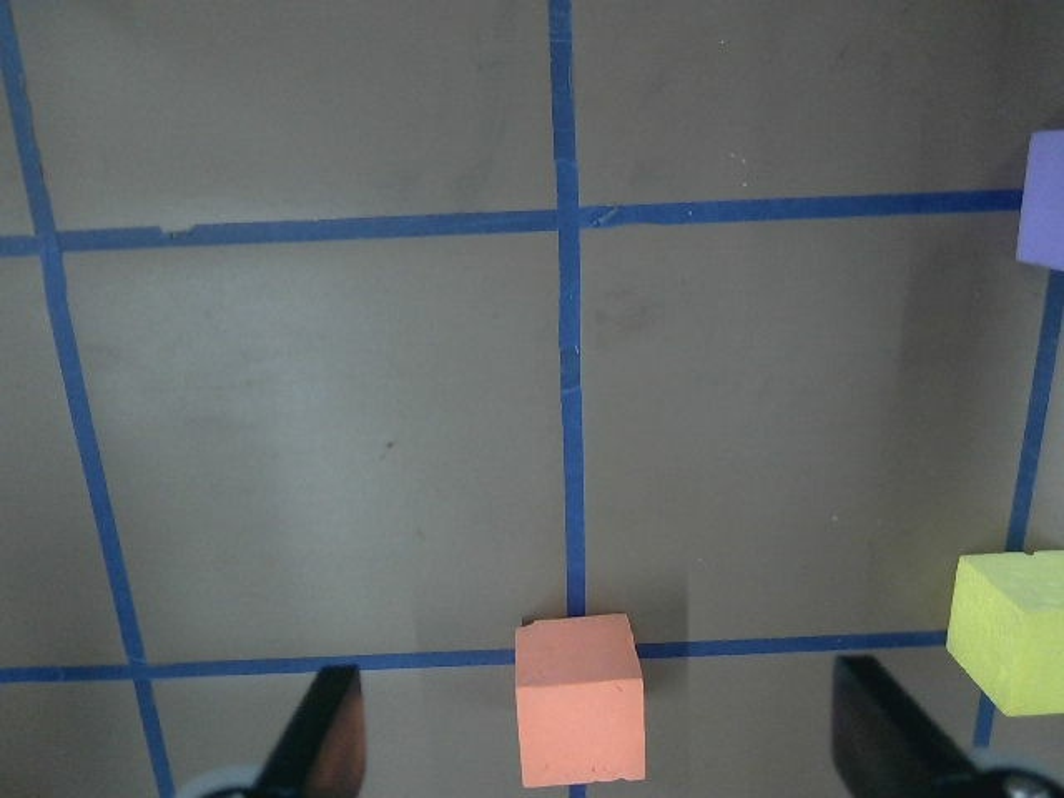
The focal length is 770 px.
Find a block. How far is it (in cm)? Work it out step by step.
Position in the image: (582, 732)
Edges: (518, 704), (642, 695)
Size in pixels = √((642 - 518)² + (704 - 695)²) = 124 px
True size ≈ 6.0 cm
Distance from the camera = focal length · true size / size in pixels = 770 · 6.0 / 124 = 37.3 cm
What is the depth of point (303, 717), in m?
0.123
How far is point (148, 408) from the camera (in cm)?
38.7
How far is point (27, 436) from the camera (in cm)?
39.1
